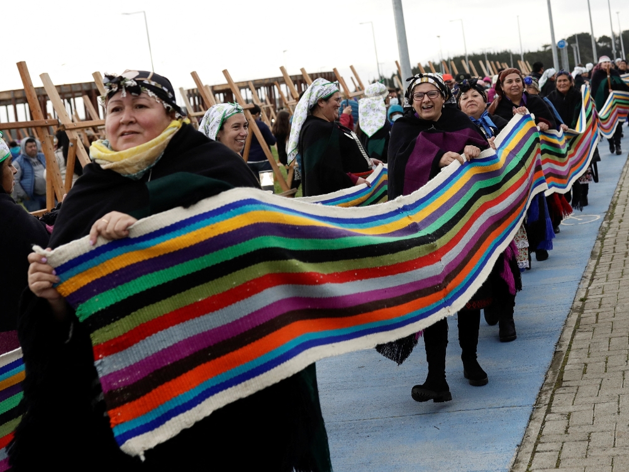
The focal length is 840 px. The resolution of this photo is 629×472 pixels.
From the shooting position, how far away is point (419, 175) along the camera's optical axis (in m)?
5.32

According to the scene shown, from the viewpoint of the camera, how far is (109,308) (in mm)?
2729

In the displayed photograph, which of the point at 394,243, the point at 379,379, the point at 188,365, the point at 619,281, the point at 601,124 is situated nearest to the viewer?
the point at 188,365

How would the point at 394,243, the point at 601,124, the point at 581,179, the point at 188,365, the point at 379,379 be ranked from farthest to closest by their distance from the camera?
the point at 601,124 → the point at 581,179 → the point at 379,379 → the point at 394,243 → the point at 188,365

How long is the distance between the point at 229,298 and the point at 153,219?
38 cm

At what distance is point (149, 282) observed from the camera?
2.79 meters

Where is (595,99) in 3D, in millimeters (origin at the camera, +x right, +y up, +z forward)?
(5808, 2816, 17386)

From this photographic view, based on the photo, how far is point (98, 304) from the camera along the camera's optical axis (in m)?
2.72

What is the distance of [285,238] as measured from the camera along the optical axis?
3095 mm

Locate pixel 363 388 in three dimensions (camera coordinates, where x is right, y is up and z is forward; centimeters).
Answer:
(33, -103, 568)

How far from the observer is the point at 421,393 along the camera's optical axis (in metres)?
5.10

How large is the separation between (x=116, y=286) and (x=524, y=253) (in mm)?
5047

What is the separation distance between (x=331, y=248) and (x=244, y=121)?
7.84 ft

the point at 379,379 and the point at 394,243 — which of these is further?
the point at 379,379

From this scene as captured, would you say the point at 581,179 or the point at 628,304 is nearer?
the point at 628,304

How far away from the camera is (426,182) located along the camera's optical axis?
5.20 metres

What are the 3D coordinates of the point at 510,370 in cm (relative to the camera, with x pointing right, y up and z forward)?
(129, -89, 555)

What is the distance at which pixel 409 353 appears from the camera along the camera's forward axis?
460 cm

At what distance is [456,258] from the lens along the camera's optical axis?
4.52m

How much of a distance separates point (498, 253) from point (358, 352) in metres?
1.90

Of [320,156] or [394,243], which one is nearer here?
[394,243]

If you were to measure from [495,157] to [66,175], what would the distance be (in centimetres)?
615

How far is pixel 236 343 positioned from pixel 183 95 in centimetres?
1762
